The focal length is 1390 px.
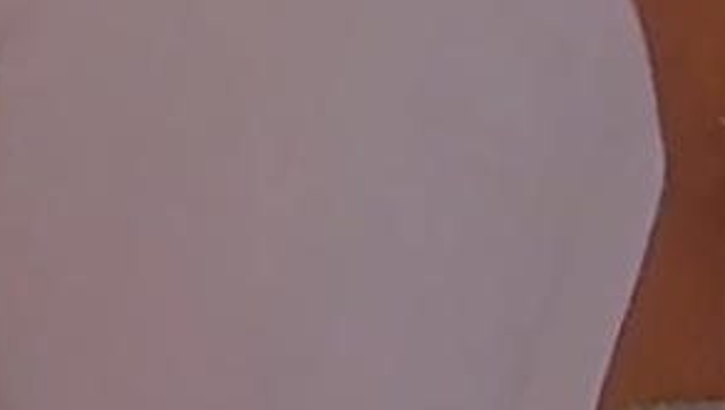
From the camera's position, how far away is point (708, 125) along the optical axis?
0.251m

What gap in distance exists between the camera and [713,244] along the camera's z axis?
25.0 centimetres

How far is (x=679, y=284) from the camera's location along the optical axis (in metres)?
0.255

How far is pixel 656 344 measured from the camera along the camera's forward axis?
0.848 ft

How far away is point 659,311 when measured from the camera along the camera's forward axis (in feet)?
0.848

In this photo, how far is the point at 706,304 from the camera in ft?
0.819

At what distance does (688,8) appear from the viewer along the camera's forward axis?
0.804 ft
